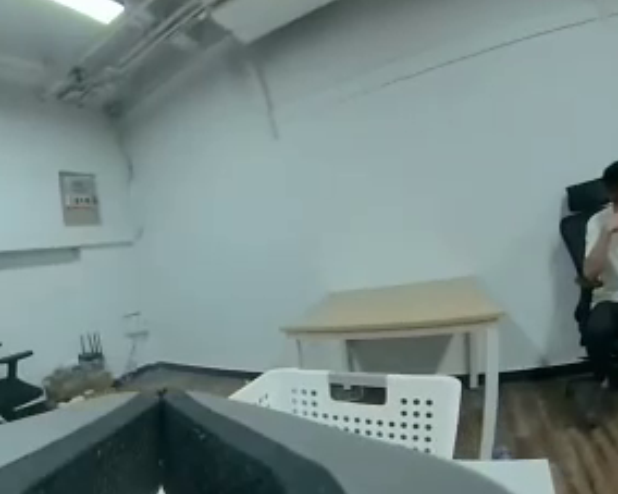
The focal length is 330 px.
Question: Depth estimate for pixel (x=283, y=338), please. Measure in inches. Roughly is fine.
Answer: Estimated at 112 in.

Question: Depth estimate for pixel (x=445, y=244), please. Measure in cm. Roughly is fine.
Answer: It's roughly 241 cm from the lens.

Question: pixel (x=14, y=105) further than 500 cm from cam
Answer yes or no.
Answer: no

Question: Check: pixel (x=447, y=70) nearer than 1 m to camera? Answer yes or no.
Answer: no

